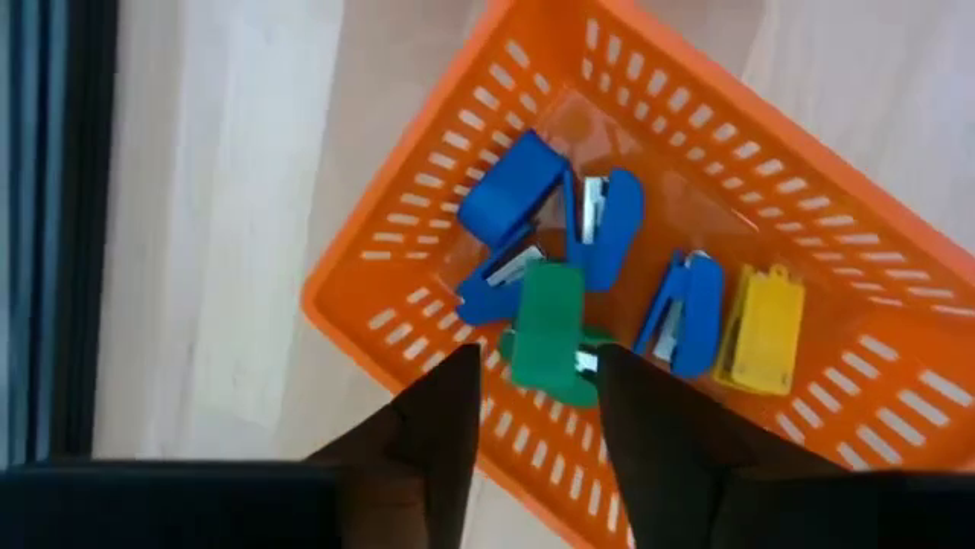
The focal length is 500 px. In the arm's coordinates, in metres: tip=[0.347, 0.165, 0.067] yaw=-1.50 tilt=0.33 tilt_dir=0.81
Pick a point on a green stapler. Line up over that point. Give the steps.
Green stapler: pixel (546, 330)
Spot straight below the gripper: (554, 333)
Offset right in the image ≈ -0.002 m
Offset up in the image ≈ 0.001 m
Image right, in the arm's axes = (cos(yaw), sin(yaw)) = (cos(-1.50), sin(-1.50)) = (0.071, -0.997)
Image up, in the arm's axes = (-sin(yaw), cos(yaw)) = (0.997, 0.071)
Move = offset right · image right + offset up · image up = -0.002 · (0.071, -0.997) + 0.001 · (0.997, 0.071) = (0.001, 0.002) m
Goal = tip + move = (0.347, 0.165) + (0.001, 0.002) = (0.348, 0.167) m
Length of the move = √(0.001² + 0.002²) = 0.002 m
Lined up before the move (within 0.02 m)? 0.002 < 0.02, so yes
